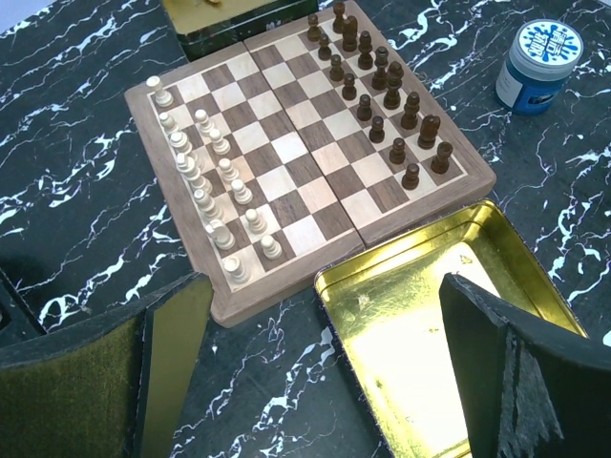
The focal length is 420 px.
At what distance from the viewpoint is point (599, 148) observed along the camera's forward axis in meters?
0.40

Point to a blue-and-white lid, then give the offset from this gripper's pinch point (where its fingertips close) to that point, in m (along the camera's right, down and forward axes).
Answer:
[540, 61], offset (0.215, -0.178, 0.221)

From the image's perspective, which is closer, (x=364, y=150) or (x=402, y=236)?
(x=402, y=236)

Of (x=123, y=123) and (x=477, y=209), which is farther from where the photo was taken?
(x=123, y=123)

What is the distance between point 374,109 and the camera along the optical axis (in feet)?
1.39

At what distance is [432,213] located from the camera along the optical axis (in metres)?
0.37

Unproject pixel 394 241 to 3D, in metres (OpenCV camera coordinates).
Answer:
(0.075, 0.011, 0.342)

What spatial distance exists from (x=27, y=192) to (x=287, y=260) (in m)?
0.30

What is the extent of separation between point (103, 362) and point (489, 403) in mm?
88

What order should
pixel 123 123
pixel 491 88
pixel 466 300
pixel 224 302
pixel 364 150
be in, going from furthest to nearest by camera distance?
pixel 123 123
pixel 491 88
pixel 364 150
pixel 224 302
pixel 466 300

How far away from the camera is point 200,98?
0.45 m

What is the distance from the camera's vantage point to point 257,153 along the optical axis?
41.5 cm

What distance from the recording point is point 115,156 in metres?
0.47

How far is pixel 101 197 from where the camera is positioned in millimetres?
447

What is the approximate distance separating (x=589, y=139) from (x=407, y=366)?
12.09 inches

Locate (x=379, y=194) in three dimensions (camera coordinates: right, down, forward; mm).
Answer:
(69, -32, 381)

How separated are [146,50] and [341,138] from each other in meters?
0.29

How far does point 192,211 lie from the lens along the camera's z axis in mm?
399
